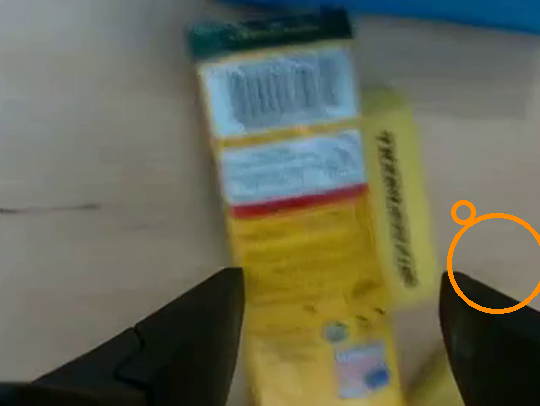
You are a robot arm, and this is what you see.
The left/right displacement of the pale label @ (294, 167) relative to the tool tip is 10 millimetres to the left.
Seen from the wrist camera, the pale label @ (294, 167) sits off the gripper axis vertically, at 26 millimetres up.
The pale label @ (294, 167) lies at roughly 110 millimetres from the camera.
